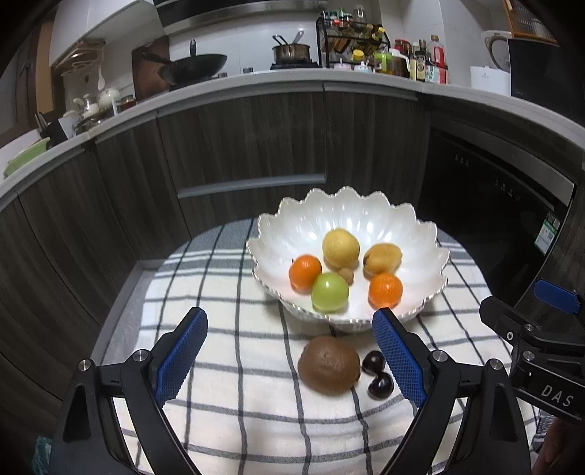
(1) Report the depth value at the spot at (x=211, y=171). In metres, please.
Solution: 0.766 m.
(2) What's the z-distance of the kiwi @ (x=328, y=364) from the camera (metres)?
Solution: 0.187 m.
(3) Which object has the greater depth, the checked cloth @ (x=256, y=420) or the spot at (x=203, y=90)?
Solution: The spot at (x=203, y=90).
(4) How far away from the viewer does the mango @ (x=382, y=259) sit (metres)?
Solution: 0.295 m.
(5) What is the depth value of the yellow pear @ (x=340, y=249) (metres)?
Solution: 0.307 m.
(6) Distance from camera: which is greater, the green apple @ (x=330, y=292) or the spot at (x=307, y=111)?
Solution: The spot at (x=307, y=111).
